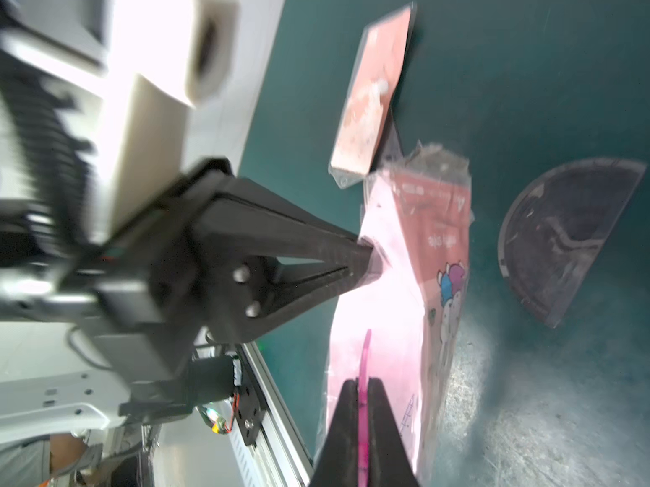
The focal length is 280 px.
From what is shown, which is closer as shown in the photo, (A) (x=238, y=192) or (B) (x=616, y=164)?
(A) (x=238, y=192)

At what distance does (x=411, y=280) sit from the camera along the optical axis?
0.119 metres

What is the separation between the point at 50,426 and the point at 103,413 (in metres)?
0.041

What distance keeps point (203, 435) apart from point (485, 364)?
1.889ft

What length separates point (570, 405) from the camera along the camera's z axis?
0.495ft

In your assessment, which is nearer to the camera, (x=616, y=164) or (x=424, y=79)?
(x=616, y=164)

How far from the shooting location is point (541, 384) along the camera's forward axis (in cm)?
16.3

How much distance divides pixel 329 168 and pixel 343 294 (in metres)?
0.251

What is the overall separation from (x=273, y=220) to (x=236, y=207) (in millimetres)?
15

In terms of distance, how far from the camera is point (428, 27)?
271mm

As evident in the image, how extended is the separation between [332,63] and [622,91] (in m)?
0.337

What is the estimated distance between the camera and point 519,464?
0.167 m

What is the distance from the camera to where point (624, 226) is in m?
0.142

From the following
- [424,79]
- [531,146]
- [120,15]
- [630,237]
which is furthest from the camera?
[424,79]

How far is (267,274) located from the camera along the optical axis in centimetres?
14.0

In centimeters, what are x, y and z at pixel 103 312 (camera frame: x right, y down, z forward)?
(-6.7, 2.0, 9.4)

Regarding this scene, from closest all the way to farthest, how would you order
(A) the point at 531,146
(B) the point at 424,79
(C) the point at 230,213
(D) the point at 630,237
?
(C) the point at 230,213 < (D) the point at 630,237 < (A) the point at 531,146 < (B) the point at 424,79

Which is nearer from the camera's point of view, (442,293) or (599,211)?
(442,293)

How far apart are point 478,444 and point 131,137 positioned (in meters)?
0.250

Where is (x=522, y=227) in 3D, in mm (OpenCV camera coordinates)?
(137, -10, 182)

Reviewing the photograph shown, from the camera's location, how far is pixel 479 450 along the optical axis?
186 millimetres

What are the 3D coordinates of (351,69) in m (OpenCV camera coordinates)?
(0.036, -0.212, 0.362)

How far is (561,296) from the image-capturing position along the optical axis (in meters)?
0.161
